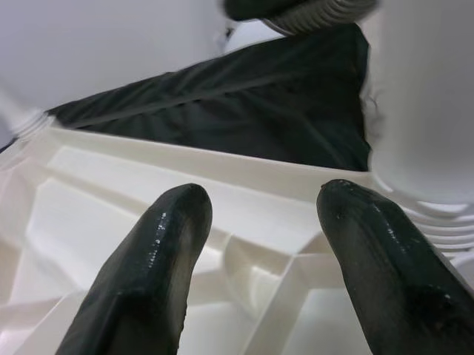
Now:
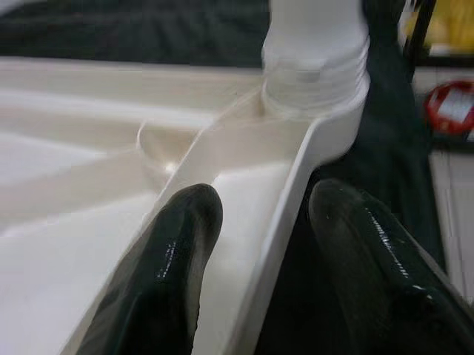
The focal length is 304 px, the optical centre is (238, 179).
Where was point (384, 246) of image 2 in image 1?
on the gripper
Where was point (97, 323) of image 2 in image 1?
on the gripper
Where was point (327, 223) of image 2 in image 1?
on the gripper
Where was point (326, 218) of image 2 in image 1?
on the gripper
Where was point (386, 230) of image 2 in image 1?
on the gripper
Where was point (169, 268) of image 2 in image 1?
on the gripper
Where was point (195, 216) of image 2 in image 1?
on the gripper
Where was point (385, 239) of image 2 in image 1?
on the gripper
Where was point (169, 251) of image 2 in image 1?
on the gripper
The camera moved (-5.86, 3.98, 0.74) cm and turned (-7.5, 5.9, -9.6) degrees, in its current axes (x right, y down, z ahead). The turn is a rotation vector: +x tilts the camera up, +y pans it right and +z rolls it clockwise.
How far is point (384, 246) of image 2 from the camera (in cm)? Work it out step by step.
Match in image 1: it moves with the camera, so can't triangulate
Estimated depth: about 6.3 cm
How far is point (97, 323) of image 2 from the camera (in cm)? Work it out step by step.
Match in image 1: it moves with the camera, so can't triangulate
Estimated depth: about 5.8 cm
